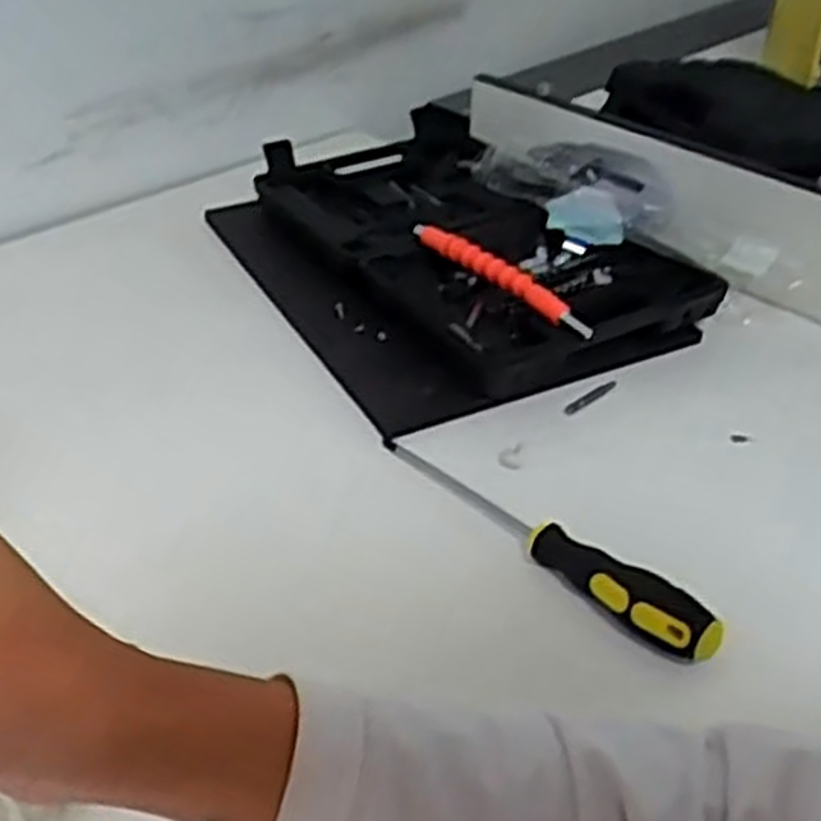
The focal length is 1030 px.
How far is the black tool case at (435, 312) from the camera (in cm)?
80.2
